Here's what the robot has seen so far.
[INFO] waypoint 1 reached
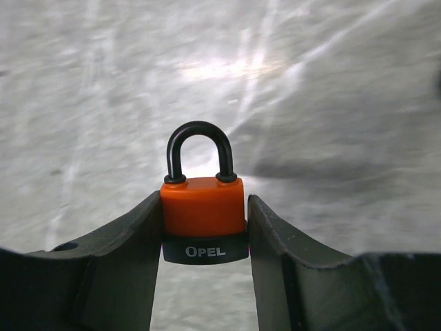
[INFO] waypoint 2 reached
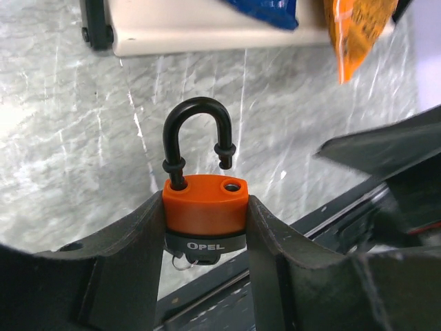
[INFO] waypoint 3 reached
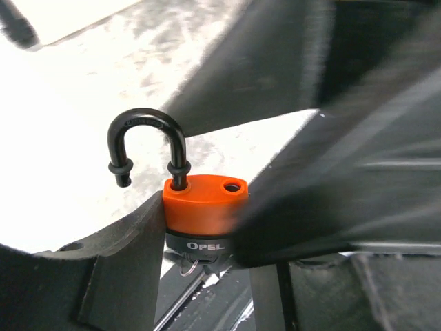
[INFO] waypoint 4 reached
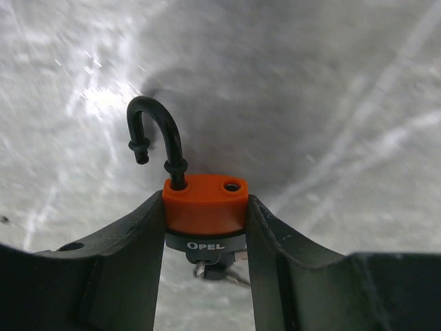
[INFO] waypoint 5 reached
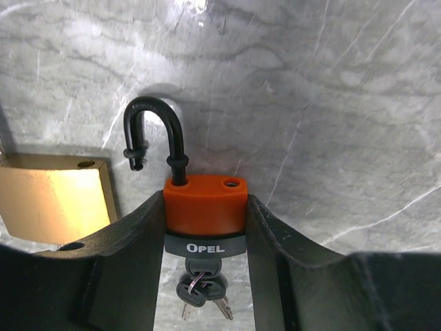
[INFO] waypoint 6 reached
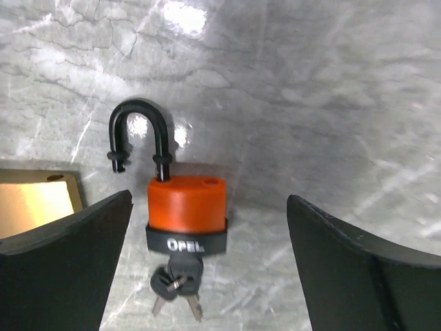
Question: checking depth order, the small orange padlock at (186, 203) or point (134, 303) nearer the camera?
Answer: the small orange padlock at (186, 203)

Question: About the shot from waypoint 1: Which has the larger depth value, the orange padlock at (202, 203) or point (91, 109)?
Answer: point (91, 109)

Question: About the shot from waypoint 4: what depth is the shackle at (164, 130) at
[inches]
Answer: 4.4 inches

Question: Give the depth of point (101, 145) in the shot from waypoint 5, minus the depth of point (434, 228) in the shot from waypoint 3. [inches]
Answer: 3.1 inches

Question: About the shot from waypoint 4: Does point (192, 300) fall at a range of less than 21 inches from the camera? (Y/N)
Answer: Y

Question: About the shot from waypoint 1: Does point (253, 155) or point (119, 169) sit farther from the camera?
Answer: point (119, 169)

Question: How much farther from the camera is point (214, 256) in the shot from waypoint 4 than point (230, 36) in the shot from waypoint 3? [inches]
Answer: 1.5 inches

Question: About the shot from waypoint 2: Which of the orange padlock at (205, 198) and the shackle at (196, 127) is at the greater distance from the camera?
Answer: the shackle

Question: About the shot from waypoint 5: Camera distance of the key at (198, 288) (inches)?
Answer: 7.2 inches

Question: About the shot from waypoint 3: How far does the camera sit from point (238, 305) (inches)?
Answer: 12.4 inches

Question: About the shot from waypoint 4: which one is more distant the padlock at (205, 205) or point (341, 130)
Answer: point (341, 130)

